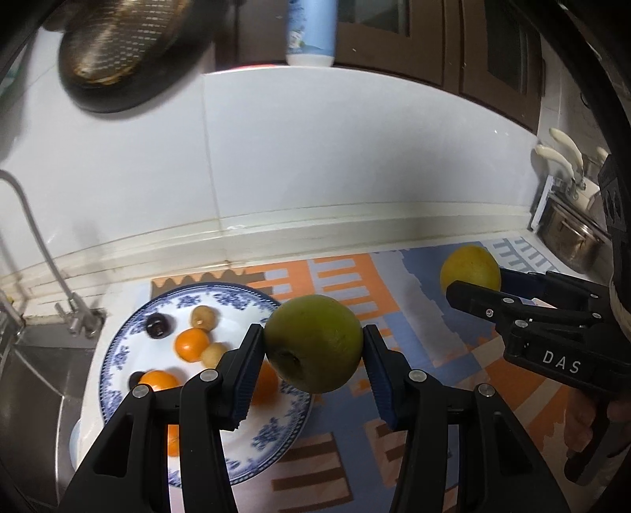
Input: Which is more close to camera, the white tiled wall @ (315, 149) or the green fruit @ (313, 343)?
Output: green fruit
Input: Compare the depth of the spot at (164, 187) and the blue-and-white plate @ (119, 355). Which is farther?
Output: spot at (164, 187)
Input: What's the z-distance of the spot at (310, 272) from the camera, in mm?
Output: 301
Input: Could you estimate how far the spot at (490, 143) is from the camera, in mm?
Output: 300
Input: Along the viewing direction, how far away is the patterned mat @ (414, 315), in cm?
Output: 25.1
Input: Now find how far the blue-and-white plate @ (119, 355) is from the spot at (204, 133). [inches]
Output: 10.2
